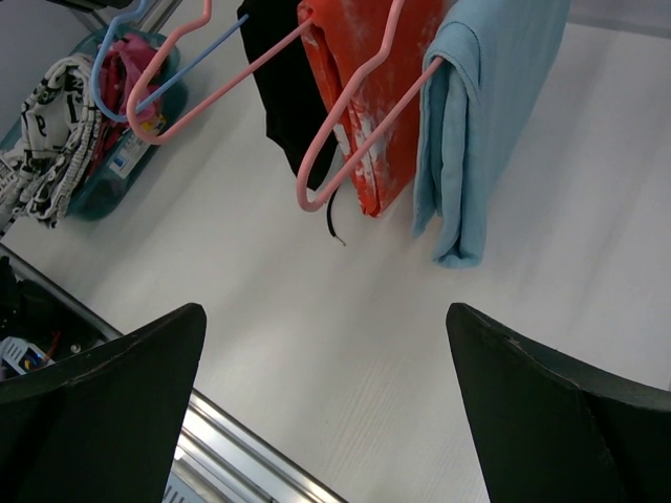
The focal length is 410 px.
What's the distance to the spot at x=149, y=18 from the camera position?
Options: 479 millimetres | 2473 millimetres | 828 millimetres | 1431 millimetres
828 millimetres

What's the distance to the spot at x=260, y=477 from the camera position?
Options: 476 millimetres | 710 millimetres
476 millimetres

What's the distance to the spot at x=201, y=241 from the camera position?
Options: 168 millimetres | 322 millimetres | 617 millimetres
617 millimetres

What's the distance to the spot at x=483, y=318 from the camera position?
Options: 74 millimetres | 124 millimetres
124 millimetres

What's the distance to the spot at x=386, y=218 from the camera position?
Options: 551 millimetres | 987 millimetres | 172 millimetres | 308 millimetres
551 millimetres

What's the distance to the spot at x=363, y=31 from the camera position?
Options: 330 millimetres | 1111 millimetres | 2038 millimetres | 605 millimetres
330 millimetres

